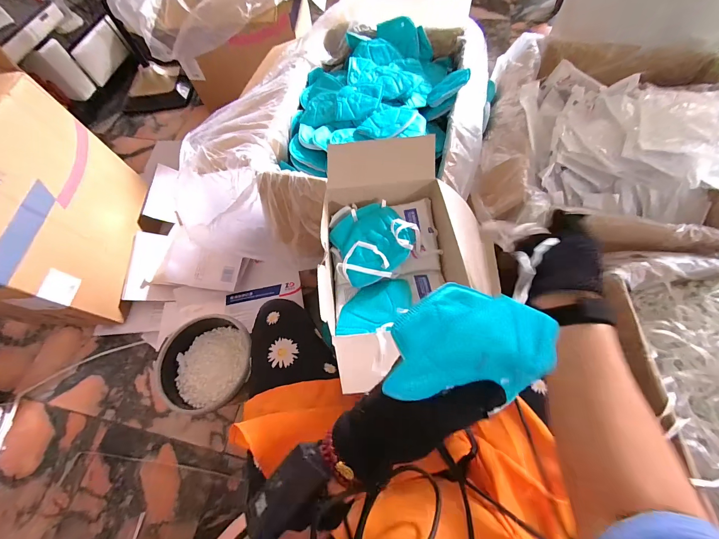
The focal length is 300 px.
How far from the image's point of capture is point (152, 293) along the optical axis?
1.064 meters

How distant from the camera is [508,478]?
1.224 feet

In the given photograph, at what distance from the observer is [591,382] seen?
0.883ft

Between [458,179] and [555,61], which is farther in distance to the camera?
[555,61]

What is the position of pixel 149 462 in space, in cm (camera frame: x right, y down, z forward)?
(-61.8, 56.8, 89.1)

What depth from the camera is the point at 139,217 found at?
1110 millimetres

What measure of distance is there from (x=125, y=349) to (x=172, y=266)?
0.324m

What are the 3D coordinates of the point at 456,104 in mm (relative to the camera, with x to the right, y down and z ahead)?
(220, -376, 689)

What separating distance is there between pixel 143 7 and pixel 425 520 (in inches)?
59.09

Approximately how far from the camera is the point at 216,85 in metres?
1.422

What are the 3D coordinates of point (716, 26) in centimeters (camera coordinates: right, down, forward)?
(74.7, -50.9, 63.4)

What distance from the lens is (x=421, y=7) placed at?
31.94 inches

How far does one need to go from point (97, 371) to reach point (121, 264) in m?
0.365

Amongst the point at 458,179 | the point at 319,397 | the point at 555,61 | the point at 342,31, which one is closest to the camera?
the point at 319,397

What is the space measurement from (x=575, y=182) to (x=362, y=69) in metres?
0.566

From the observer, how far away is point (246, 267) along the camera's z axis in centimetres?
101.9

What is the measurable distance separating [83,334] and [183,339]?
572 millimetres

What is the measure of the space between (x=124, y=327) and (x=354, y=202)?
3.297ft

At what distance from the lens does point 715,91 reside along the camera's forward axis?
51.6cm

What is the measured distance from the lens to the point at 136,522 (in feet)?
2.709

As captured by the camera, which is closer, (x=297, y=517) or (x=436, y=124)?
(x=297, y=517)

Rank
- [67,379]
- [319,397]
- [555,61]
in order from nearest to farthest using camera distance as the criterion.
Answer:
[319,397]
[555,61]
[67,379]

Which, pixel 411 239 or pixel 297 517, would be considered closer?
pixel 297 517
